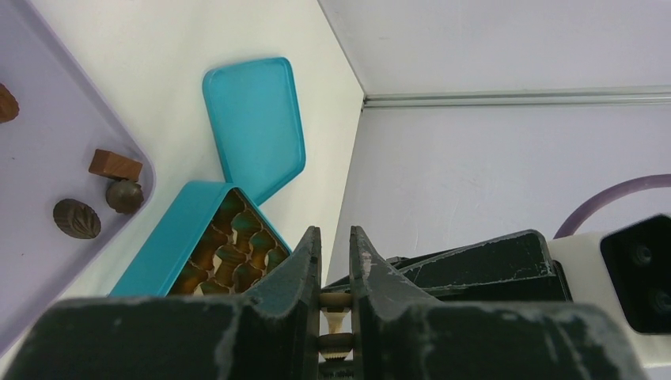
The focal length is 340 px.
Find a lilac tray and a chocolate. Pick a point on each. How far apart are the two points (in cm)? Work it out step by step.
Lilac tray: at (66, 124), depth ≈ 25.9 cm
Chocolate: at (75, 217), depth ≈ 25.9 cm
Gap across the image ≈ 7.1 cm
Depth gap = 25.9 − 25.9 = 0.0 cm
Distance = √(gap across the image² + depth gap²) = √(7.1² + 0.0²) = 7.1 cm
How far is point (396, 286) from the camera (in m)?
0.082
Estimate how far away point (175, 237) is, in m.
0.322
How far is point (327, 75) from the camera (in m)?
0.665
